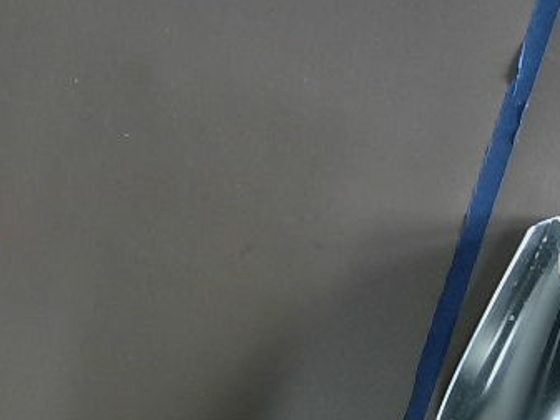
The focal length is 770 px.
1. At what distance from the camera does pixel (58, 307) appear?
Approx. 35 centimetres.
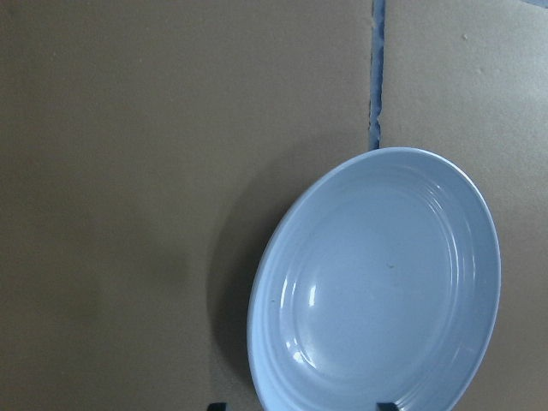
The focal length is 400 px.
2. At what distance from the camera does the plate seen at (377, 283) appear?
Approx. 27 centimetres.
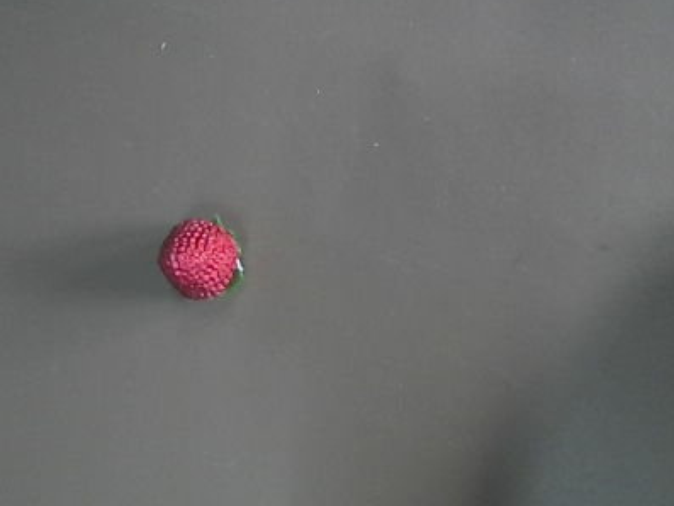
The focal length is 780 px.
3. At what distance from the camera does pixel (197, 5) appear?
Approx. 33 centimetres.
